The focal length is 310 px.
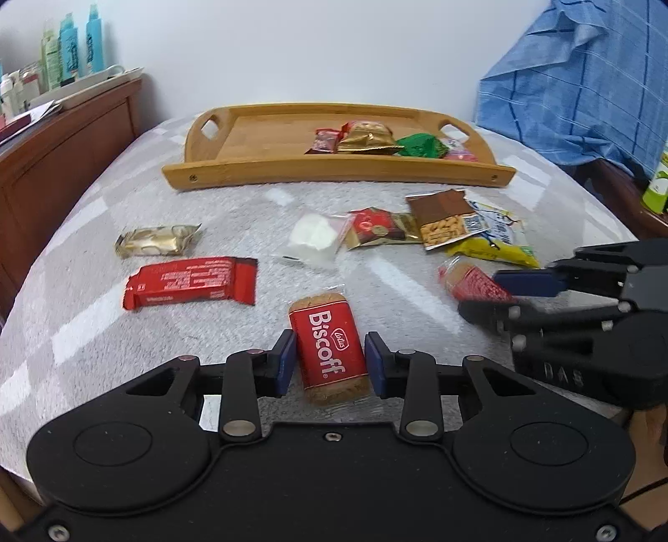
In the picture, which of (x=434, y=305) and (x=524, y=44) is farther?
(x=524, y=44)

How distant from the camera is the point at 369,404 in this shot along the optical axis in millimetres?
144

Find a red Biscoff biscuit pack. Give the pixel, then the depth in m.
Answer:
(327,347), 0.145 m

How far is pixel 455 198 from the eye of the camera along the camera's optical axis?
0.799ft

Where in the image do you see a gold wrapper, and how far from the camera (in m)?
(155, 240), 0.206 m

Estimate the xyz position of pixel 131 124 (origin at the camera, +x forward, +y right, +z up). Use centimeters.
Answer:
(48.9, -40.7, 28.1)

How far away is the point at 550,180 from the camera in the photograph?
0.391m

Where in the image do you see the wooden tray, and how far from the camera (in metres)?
[334,173], 0.287 metres

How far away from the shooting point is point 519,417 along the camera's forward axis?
2.25 inches

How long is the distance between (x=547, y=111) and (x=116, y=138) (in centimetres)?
99.1

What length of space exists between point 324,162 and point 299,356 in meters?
0.191

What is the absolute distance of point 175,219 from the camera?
0.247 m

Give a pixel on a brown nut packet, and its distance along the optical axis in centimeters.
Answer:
(445, 216), 23.3 centimeters

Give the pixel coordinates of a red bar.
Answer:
[190,283]

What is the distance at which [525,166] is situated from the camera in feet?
1.367

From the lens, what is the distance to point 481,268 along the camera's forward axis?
22.1 centimetres

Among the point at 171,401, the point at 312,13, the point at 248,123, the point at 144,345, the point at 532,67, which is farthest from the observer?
the point at 532,67

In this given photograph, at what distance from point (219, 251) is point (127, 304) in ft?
0.259

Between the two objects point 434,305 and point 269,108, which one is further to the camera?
point 269,108

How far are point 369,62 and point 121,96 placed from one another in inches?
20.90

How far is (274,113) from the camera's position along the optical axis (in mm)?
455

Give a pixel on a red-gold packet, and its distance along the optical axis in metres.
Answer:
(379, 227), 0.228 metres

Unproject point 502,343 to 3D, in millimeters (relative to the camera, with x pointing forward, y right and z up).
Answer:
(180, 113, -53)
